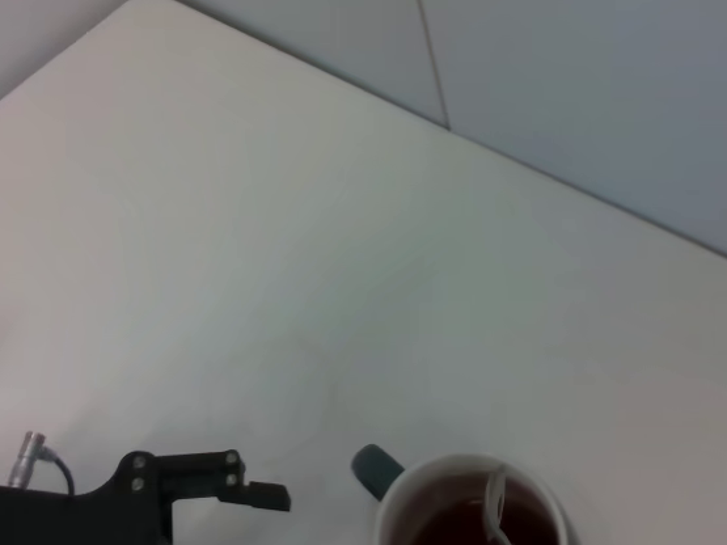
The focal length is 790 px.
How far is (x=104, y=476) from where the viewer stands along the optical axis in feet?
1.581

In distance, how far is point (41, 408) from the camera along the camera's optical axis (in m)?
0.523

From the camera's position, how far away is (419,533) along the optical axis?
1.207 ft

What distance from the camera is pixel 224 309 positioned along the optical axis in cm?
53.3

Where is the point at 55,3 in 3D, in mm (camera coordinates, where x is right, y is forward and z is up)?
(-281, 739, 246)

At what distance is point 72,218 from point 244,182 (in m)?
0.140

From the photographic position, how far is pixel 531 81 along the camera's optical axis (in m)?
0.462

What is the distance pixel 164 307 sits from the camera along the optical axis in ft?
1.797

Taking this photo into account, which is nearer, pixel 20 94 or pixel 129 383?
pixel 129 383

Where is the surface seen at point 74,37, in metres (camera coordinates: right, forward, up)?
(-0.275, 0.767, 0.224)

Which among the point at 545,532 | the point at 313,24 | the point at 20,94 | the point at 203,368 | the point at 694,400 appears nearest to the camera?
the point at 545,532

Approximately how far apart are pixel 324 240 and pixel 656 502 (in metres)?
0.268

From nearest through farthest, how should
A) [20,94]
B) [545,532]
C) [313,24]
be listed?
[545,532]
[313,24]
[20,94]

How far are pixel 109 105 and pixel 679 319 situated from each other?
1.630 ft

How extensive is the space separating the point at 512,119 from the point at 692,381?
0.632ft

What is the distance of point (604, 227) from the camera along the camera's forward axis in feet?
1.628

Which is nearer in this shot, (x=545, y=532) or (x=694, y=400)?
(x=545, y=532)

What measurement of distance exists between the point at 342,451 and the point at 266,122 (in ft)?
0.961

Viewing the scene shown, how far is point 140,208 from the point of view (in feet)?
1.999

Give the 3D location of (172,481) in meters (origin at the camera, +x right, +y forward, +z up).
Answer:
(-0.083, 0.345, -0.091)

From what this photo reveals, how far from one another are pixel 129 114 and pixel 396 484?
1.509 ft

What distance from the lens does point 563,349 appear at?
456 millimetres

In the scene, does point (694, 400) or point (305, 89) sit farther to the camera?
point (305, 89)
